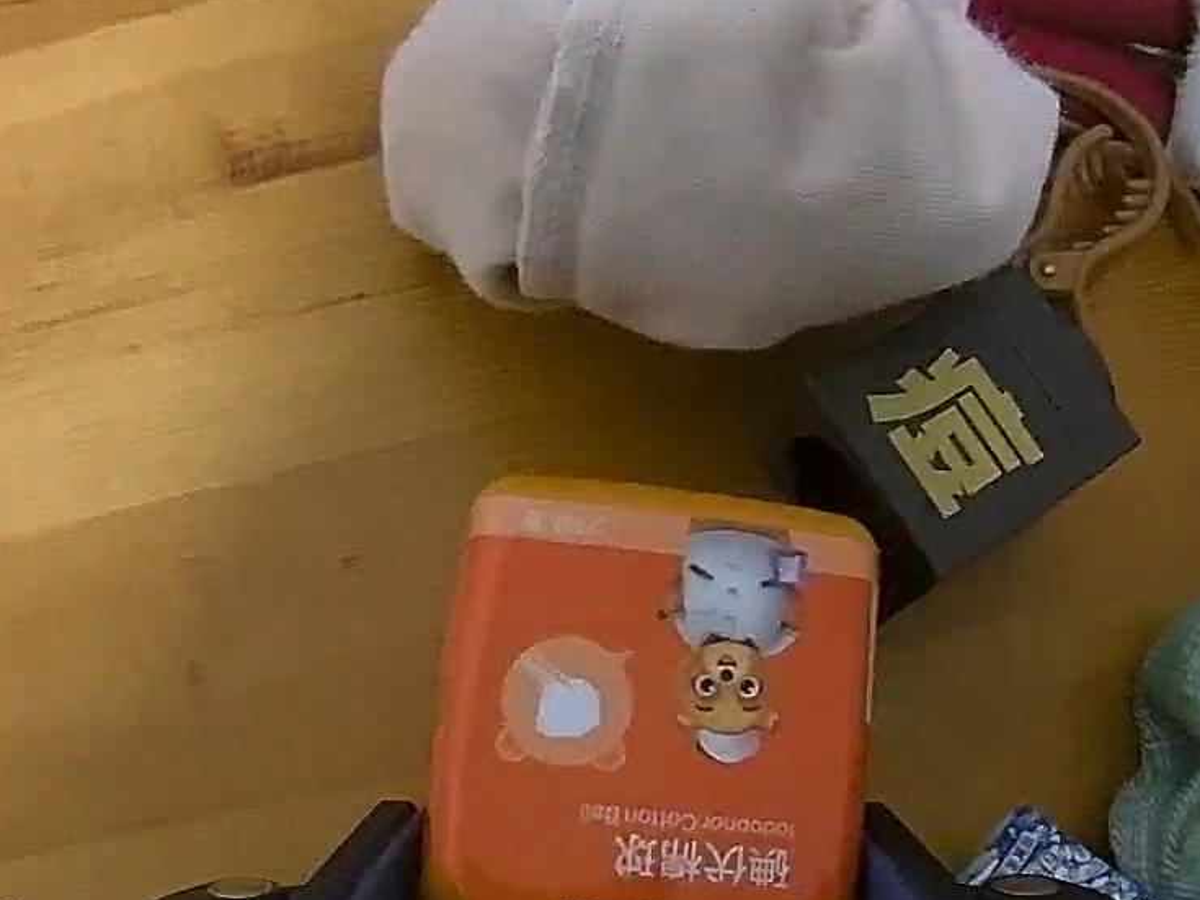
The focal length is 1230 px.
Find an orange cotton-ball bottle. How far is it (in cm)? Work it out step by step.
Position in the image: (647, 760)
Edge pixels: (426, 805), (860, 846)
Size in the image = √((860 - 426)² + (846 - 805)²) = 436 px
True size ≈ 4.8 cm
Distance from the camera = focal length · true size / size in the image = 1230 · 4.8 / 436 = 13.5 cm
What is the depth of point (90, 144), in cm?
21.0
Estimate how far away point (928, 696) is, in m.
0.201
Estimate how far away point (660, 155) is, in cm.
15.2
